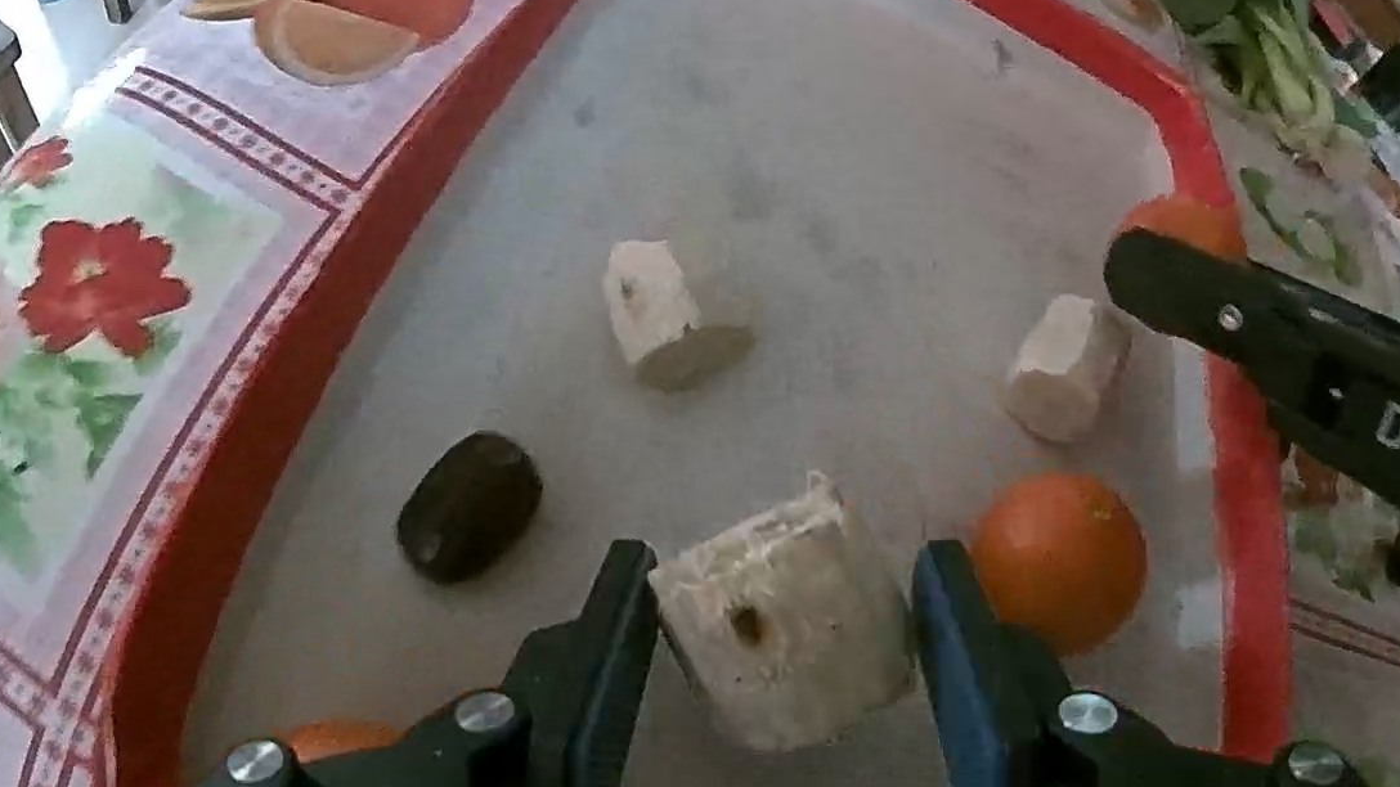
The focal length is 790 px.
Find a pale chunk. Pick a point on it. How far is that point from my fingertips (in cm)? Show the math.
Where the fingertips would meet: pixel (780, 562), depth ≈ 13.1 cm
Pale chunk: pixel (782, 616), depth ≈ 9.3 cm
Forward = object depth − fingertip depth = 9.3 − 13.1 = -3.8 cm
Right of the fingertips ≈ 0.0 cm
Down from the fingertips ≈ -0.3 cm
Total distance = √(forward² + right² + down²) = √((-3.8)² + 0.0² + (-0.3)²) = 3.8 cm
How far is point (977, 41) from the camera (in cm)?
25.6
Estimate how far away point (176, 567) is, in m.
0.087
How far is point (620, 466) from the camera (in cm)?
14.3
